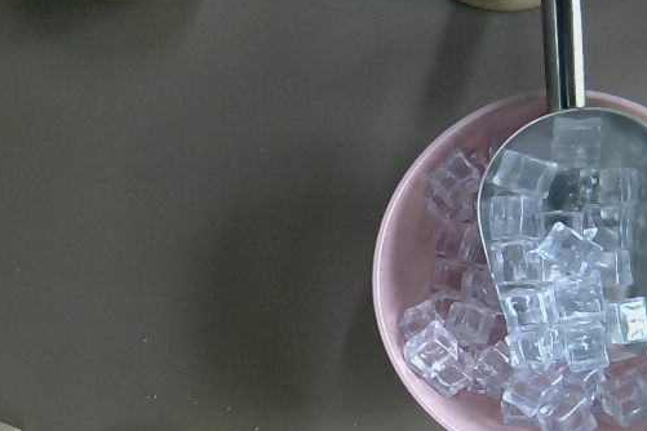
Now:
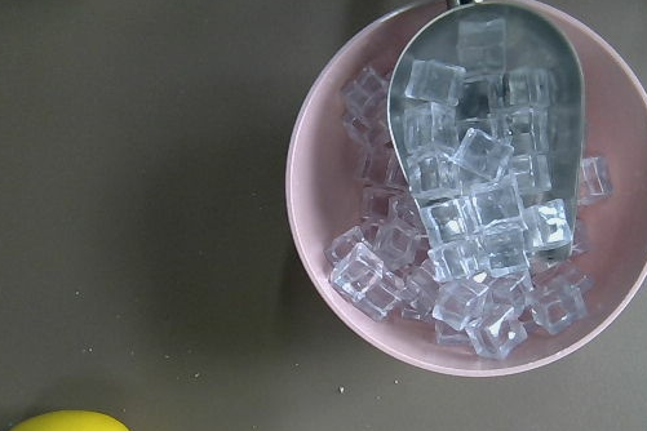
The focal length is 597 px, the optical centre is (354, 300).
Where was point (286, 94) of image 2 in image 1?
[362, 158]
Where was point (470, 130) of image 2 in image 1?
[559, 225]
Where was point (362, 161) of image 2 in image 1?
[437, 233]
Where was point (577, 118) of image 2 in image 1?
out of view
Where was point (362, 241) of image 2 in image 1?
[437, 319]
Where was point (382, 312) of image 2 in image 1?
[451, 389]
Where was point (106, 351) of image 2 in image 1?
[169, 399]
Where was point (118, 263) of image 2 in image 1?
[186, 313]
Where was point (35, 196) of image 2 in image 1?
[110, 242]
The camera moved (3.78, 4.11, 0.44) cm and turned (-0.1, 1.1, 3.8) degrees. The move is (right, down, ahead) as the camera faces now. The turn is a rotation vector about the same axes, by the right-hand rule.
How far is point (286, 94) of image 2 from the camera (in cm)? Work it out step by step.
Match in image 1: (362, 158)
Lens distortion: small
Without the rotation = (362, 158) rotated by (0.1, -1.1, -3.8) degrees = (341, 157)
Shift in y = 157 - 94 = 63 px
Pixels from centre = 157 - 300 = -143 px
Depth = (focal length · move down - pixels from centre · move ahead) / shift = (597 · 4.11 - (-143) · 0.44) / 63 = (2453.67 - (-62.92)) / 63 = 2516.59 / 63 = 39.9 cm
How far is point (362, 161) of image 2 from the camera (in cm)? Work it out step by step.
Match in image 1: (437, 233)
Lens distortion: small
Without the rotation = (437, 233) rotated by (0.1, -1.1, -3.8) degrees = (421, 227)
Shift in y = 227 - 161 = 66 px
Pixels from centre = 227 - 300 = -73 px
Depth = (focal length · move down - pixels from centre · move ahead) / shift = (597 · 4.11 - (-73) · 0.44) / 66 = (2453.67 - (-32.12)) / 66 = 2485.79 / 66 = 37.7 cm
